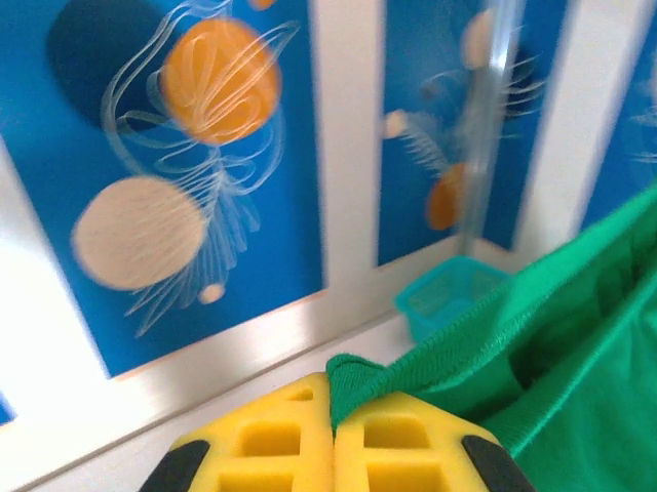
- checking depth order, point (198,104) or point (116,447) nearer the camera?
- point (198,104)
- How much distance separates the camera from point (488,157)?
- 87.8 centimeters
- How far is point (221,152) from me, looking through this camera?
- 58.2 centimeters
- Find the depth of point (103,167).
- 50.6 centimeters
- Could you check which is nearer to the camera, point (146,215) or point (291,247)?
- point (146,215)
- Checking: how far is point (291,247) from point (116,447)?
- 45.2 centimeters
